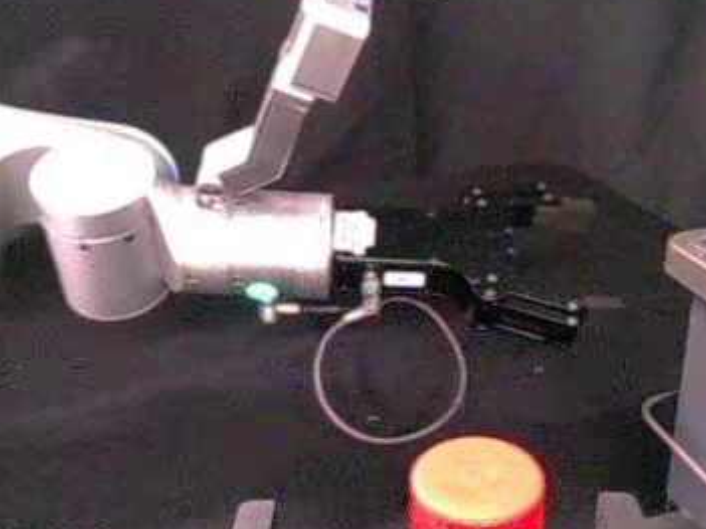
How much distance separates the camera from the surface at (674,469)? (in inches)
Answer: That's 13.2 in.
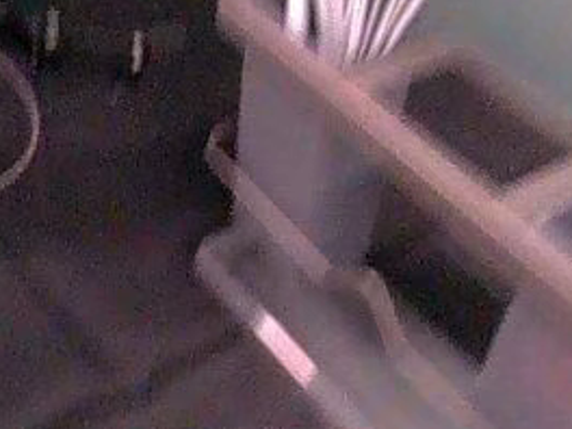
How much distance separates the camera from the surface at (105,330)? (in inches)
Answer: That's 16.3 in.
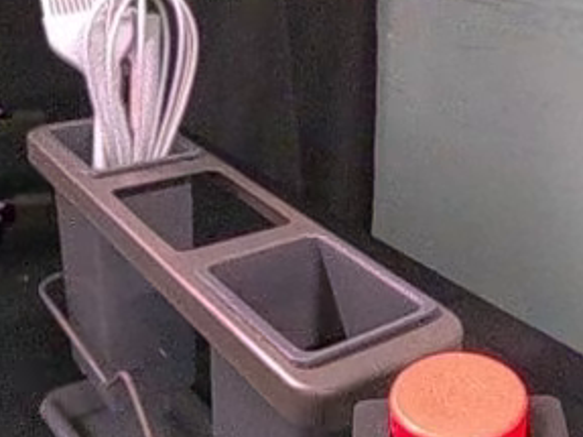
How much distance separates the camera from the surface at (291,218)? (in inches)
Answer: That's 12.0 in.
